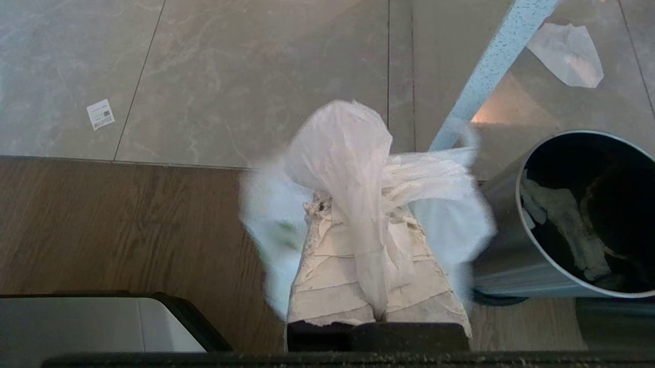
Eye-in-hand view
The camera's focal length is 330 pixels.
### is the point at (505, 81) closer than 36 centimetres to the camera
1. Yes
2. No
2

